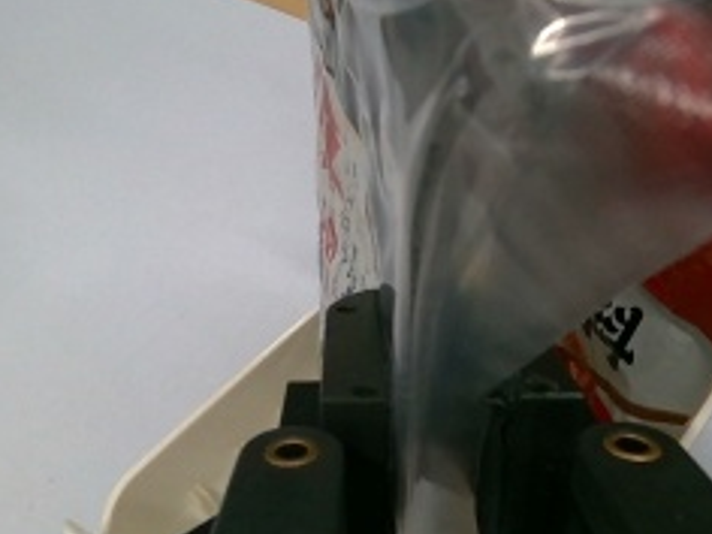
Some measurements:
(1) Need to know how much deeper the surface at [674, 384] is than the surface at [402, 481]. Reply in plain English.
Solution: How much farther the surface at [674, 384] is than the surface at [402, 481] from the camera: 106 mm.
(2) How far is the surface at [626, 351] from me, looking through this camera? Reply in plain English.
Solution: The surface at [626, 351] is at a depth of 196 mm.
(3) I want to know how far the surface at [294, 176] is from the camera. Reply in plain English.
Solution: Judging by eye, the surface at [294, 176] is 410 mm from the camera.
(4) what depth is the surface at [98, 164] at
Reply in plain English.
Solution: The camera sees the surface at [98, 164] at a depth of 427 mm.
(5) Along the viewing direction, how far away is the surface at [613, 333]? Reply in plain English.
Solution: The image puts the surface at [613, 333] at a depth of 197 mm.
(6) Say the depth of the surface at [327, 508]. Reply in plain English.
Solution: Relative to the camera, the surface at [327, 508] sits at a depth of 61 mm.
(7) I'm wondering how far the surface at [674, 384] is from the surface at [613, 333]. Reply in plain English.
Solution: The direct distance between the surface at [613, 333] and the surface at [674, 384] works out to 22 mm.
